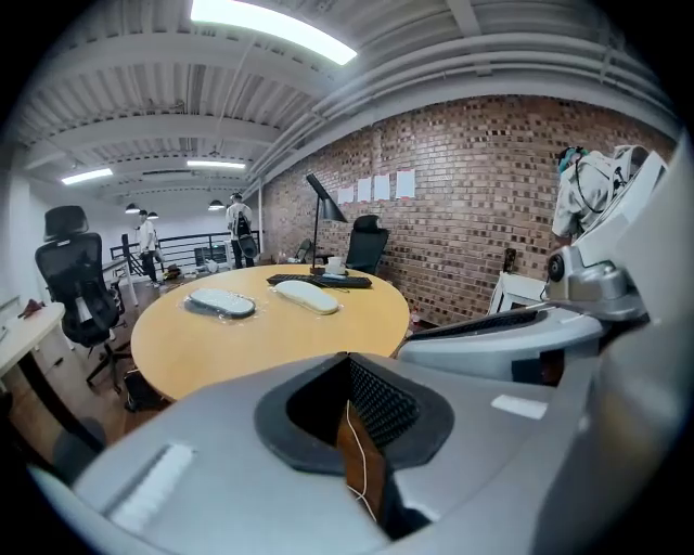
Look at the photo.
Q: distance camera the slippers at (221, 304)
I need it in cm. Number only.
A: 41.0
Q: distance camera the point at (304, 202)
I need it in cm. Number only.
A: 291.8
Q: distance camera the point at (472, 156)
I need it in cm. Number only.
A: 102.5
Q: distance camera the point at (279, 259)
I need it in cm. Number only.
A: 410.5
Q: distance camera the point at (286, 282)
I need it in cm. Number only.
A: 59.9
